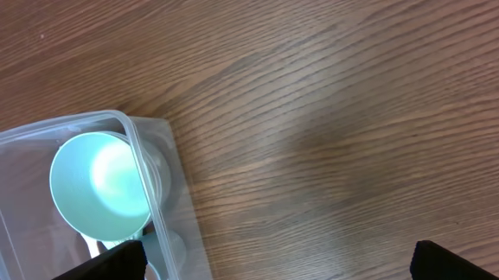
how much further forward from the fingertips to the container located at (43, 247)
0.188 metres
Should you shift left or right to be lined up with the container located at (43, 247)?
left
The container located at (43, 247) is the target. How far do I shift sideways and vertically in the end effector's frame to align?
left by 0.284 metres, down by 0.174 metres
